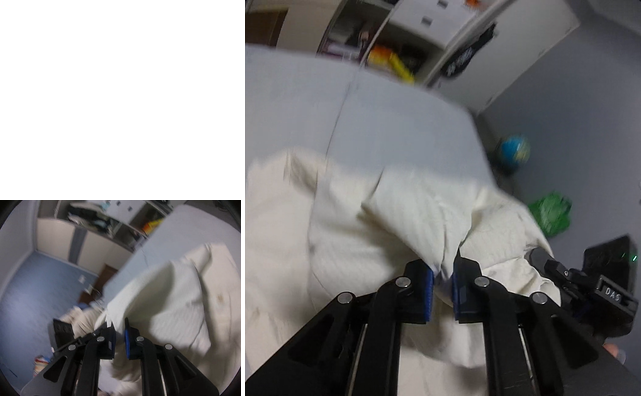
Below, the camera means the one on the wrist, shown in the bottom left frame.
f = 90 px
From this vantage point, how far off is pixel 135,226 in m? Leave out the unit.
1.18
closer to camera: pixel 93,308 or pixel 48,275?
pixel 93,308
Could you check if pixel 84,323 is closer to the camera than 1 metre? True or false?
True.
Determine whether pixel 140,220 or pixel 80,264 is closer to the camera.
pixel 140,220
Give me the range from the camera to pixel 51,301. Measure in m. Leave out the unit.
1.33
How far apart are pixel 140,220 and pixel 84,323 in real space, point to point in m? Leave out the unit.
1.91
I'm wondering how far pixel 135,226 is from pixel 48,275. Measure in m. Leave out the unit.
1.86
